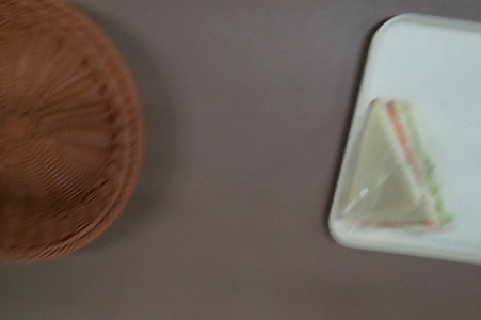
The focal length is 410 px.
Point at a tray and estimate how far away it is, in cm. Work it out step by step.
Location: (467, 81)
Edge pixels: (423, 256), (455, 19)
Apparent size = √((455 − 423)² + (256 − 19)²) = 239 px
Actual size ≈ 27.6 cm
Distance = focal length × actual size / apparent size = 410 × 27.6 / 239 = 47.3 cm
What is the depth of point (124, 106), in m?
0.428
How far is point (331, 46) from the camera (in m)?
0.457
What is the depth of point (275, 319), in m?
0.534
